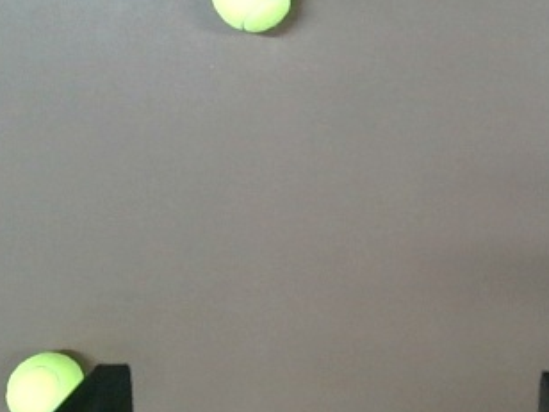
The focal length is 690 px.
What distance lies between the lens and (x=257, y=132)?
65.9 cm

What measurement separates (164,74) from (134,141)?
0.071m

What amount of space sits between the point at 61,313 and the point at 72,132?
0.585 ft

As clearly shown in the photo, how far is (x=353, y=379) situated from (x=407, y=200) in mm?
187

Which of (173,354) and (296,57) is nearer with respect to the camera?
(296,57)

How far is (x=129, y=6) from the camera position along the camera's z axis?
653 millimetres

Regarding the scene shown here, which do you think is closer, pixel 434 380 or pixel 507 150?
pixel 507 150

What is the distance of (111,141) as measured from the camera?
68.1 centimetres

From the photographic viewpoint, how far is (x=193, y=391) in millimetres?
722

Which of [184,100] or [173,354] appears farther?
[173,354]

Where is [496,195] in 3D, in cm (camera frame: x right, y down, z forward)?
(21.1, -1.0, 63.9)

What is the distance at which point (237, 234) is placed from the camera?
68.2cm

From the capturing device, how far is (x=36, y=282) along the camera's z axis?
72.1 centimetres

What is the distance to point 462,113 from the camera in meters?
0.628

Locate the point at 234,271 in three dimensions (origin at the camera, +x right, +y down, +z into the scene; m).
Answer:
(-0.037, 0.063, 0.690)

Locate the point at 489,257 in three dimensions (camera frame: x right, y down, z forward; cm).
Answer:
(20.7, 5.0, 65.2)

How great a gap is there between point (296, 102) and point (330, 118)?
0.115 ft

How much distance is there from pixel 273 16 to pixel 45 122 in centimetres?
24.7

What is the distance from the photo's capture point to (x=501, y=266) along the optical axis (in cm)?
65.2

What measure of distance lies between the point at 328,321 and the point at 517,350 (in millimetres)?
188

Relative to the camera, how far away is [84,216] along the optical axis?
0.700 metres
